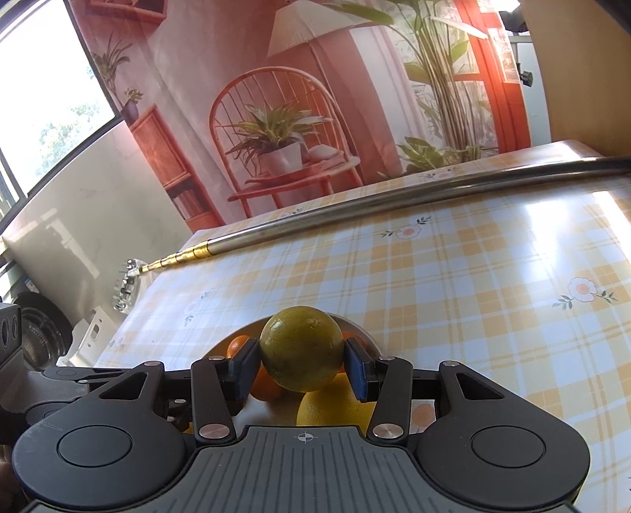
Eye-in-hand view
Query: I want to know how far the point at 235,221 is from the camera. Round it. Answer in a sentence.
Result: Measured from the camera, the point at 235,221 is 104 centimeters away.
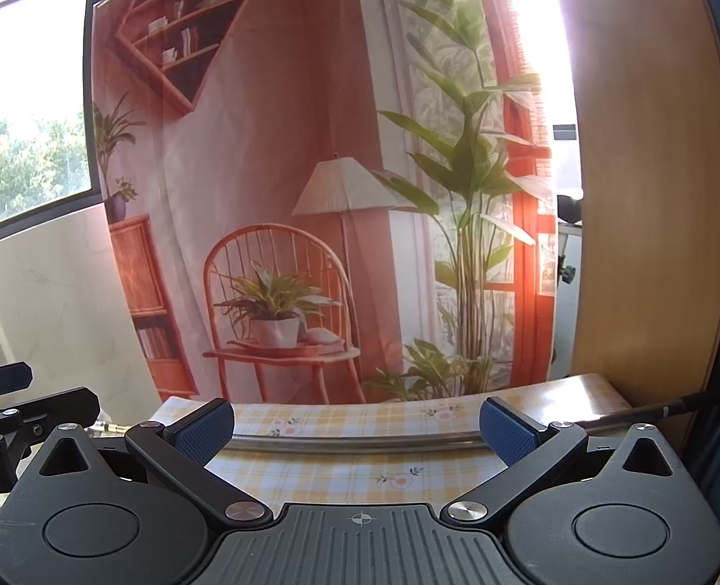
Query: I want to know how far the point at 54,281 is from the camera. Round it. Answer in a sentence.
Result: Measured from the camera, the point at 54,281 is 106 centimeters away.
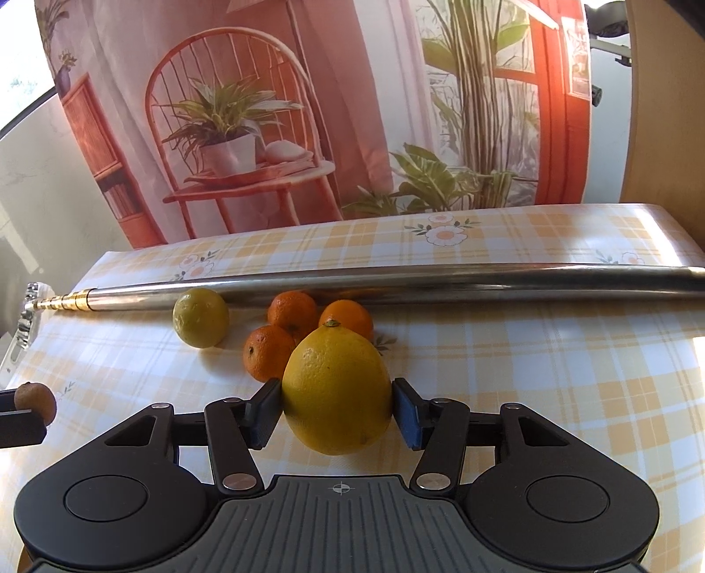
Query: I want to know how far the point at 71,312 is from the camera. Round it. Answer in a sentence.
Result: Measured from the camera, the point at 71,312 is 37 centimeters away.
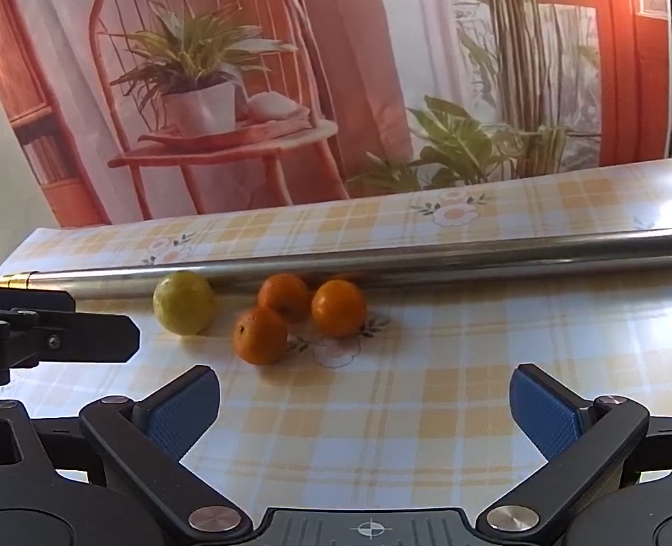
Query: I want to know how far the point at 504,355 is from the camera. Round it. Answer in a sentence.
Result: Measured from the camera, the point at 504,355 is 28 centimeters away.
